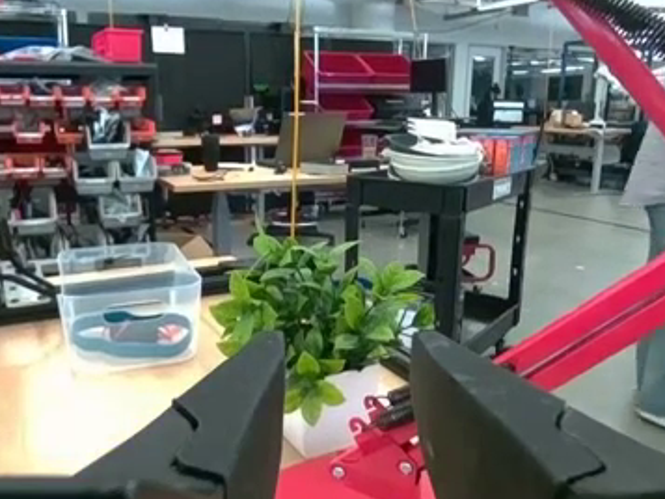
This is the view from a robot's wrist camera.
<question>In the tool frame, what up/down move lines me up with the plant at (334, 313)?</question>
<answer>122 mm down</answer>
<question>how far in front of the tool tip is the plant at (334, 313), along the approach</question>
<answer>262 mm</answer>
